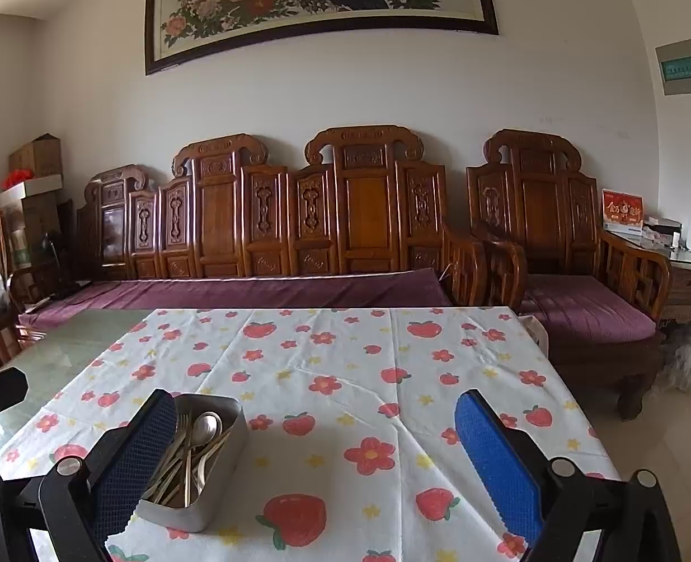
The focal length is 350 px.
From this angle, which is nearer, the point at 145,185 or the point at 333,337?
the point at 333,337

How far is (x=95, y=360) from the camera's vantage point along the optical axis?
65.6 cm

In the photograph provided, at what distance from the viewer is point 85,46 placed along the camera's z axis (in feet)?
4.43

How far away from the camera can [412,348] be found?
68.7 centimetres

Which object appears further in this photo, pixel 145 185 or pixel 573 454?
pixel 145 185

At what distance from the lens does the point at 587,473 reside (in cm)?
33.1

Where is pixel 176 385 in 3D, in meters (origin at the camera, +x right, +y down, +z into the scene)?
(-0.322, 0.198, 0.583)

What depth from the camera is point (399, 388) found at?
0.57m

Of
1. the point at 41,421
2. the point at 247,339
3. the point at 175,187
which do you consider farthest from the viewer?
the point at 175,187

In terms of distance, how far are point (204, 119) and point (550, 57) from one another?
1771 mm

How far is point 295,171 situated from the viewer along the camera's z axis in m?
1.50

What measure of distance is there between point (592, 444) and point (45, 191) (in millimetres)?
2546

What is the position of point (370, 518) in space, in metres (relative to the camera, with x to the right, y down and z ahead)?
(0.035, 0.271, 0.328)

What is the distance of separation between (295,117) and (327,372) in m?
1.27

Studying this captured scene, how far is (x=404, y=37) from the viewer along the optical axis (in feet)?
4.24

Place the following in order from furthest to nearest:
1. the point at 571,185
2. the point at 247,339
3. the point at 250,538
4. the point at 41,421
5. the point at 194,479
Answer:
the point at 571,185 > the point at 247,339 > the point at 41,421 > the point at 194,479 > the point at 250,538

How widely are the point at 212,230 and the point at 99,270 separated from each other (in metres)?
0.84

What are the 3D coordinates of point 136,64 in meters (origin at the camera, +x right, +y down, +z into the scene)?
(-1.139, -1.255, 1.402)

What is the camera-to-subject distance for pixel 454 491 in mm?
355

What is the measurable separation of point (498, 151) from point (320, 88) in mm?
853

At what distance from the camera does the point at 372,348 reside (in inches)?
27.47

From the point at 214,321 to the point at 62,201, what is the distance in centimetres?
185.1

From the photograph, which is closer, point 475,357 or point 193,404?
point 193,404
